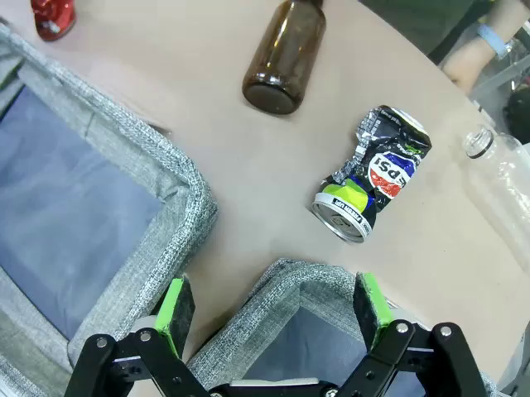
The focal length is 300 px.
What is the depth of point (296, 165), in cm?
27.5
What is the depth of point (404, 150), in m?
0.249
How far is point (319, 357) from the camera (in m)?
0.246
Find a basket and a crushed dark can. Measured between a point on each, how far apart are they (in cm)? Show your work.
Basket: at (285, 278), depth ≈ 17.9 cm
Crushed dark can: at (373, 174), depth ≈ 24.2 cm
Gap across the image ≈ 10.6 cm
Depth gap = 24.2 - 17.9 = 6.3 cm
Straight-line distance = sqrt(gap across the image^2 + depth gap^2) = sqrt(10.6^2 + 6.3^2) = 12.3 cm
